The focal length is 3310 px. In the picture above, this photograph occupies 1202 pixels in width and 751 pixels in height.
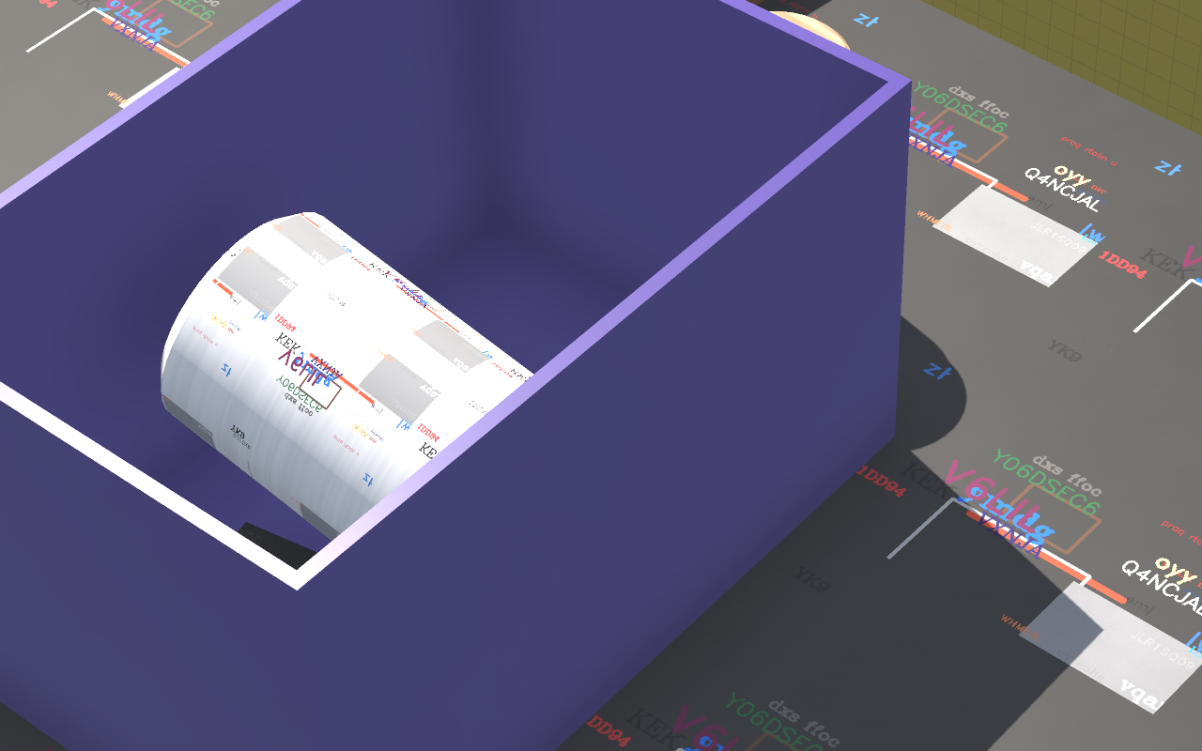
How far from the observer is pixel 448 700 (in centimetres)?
106.0

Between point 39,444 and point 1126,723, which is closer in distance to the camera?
point 39,444

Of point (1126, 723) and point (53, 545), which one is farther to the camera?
point (1126, 723)

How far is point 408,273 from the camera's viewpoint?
129.4 centimetres

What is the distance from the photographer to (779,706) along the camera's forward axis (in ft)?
3.759

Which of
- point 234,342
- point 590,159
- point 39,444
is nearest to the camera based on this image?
point 39,444

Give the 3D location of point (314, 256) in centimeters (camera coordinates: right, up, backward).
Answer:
(-9.7, 4.0, -112.2)

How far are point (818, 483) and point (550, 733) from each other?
0.490 feet

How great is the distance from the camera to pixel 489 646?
3.496 feet

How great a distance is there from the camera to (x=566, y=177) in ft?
4.190

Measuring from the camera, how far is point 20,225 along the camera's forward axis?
1098 millimetres

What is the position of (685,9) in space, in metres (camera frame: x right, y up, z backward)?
(0.030, 0.129, -1.172)

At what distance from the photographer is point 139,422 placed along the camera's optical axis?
119.9cm

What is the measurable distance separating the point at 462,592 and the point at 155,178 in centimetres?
20.5

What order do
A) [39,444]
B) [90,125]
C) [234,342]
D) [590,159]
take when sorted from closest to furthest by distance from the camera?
[39,444] → [234,342] → [590,159] → [90,125]

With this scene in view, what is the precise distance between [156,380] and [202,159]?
8.8 cm

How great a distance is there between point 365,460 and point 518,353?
190 mm

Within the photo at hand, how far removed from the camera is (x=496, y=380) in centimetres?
110.3

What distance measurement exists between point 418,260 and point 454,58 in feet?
0.286

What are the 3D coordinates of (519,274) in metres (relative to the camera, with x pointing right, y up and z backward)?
(-0.032, 0.040, -1.306)

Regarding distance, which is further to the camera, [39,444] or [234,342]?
[234,342]

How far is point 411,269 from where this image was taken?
129.5 centimetres

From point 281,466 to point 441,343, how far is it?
0.223 ft
